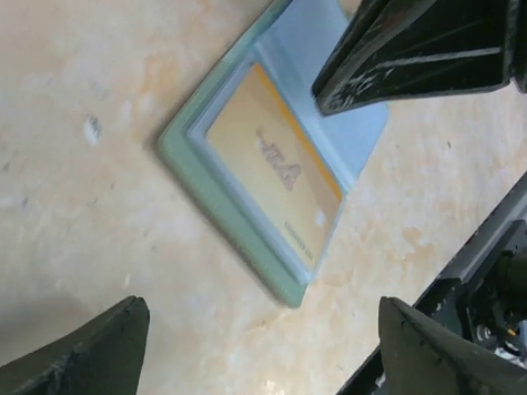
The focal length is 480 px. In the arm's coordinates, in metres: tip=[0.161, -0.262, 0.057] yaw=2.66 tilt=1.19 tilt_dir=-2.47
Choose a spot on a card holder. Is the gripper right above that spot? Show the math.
Card holder: pixel (210, 163)
Going straight down, the gripper lands at: (168, 309)
Offset right in the picture ≈ 0.009 m
Offset up in the picture ≈ 0.057 m
Picture right, in the arm's axes = (cos(yaw), sin(yaw)) = (cos(2.66), sin(2.66)) = (-0.886, 0.463)
Picture up, in the arm's axes = (-sin(yaw), cos(yaw)) = (-0.463, -0.886)
Move = offset right × picture right + offset up × picture up = 0.009 × (-0.886, 0.463) + 0.057 × (-0.463, -0.886) = (-0.034, -0.046) m
Target = tip + move = (0.161, -0.262) + (-0.034, -0.046) = (0.127, -0.308) m
Length of the move = √((-0.034)² + (-0.046)²) = 0.057 m
Lined up (within 0.02 m)? 0.057 ≥ 0.02, so no
